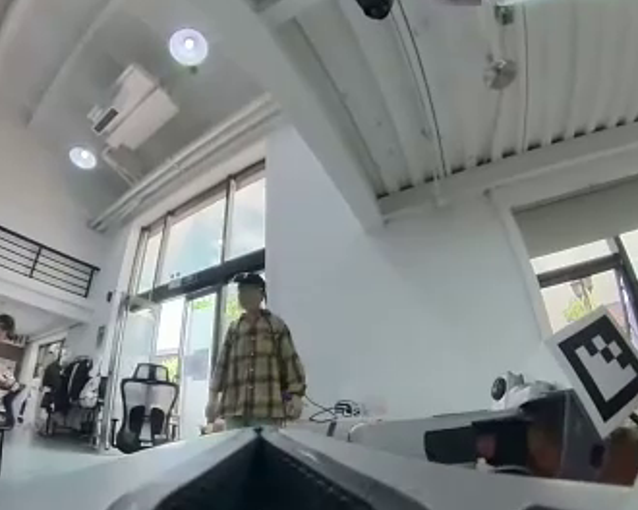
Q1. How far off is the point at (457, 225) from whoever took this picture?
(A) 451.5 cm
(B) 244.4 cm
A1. B

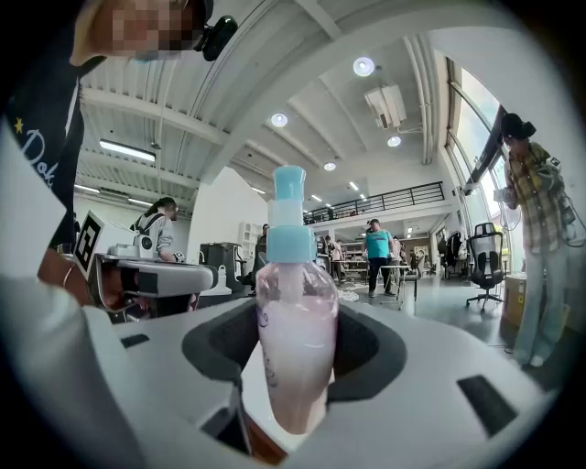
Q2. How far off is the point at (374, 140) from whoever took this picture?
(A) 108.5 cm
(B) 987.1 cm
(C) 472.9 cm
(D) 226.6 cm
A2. C

